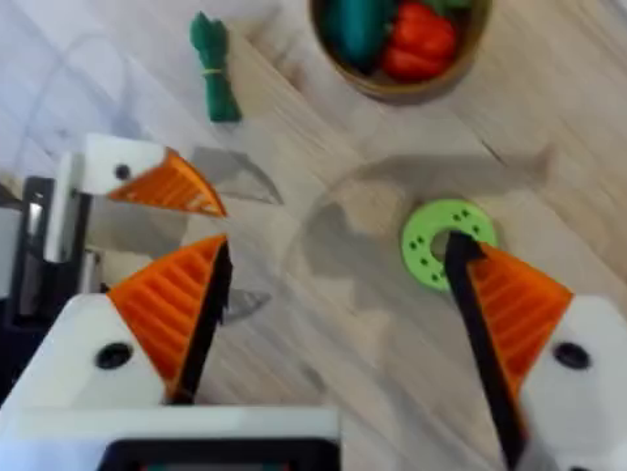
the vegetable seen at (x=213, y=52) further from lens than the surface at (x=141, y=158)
yes
